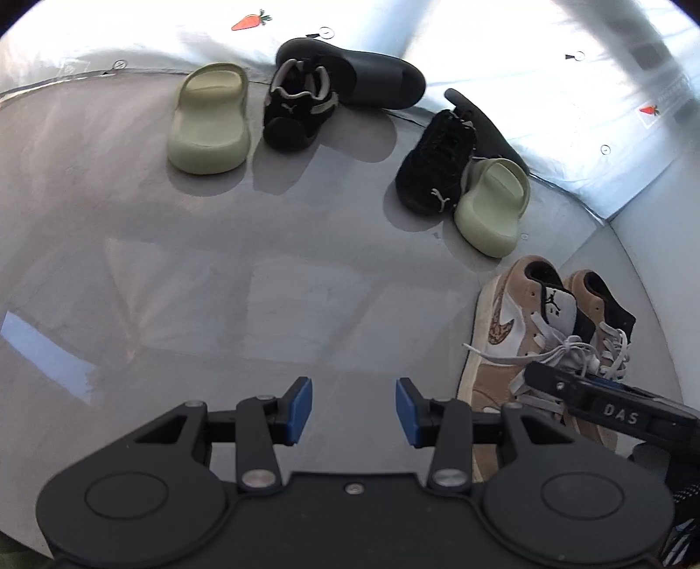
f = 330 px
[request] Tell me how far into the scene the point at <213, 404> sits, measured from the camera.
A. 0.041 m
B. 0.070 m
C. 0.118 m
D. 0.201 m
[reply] D.
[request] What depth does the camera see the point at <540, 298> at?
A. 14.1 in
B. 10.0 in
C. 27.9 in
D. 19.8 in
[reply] B.
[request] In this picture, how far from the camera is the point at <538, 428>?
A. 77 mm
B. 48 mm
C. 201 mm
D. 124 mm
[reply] A.
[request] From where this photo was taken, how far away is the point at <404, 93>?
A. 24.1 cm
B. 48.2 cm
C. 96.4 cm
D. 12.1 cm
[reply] B.
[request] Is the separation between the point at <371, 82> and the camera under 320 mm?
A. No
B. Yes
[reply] A.
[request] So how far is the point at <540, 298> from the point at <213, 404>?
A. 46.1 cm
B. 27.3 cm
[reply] B.
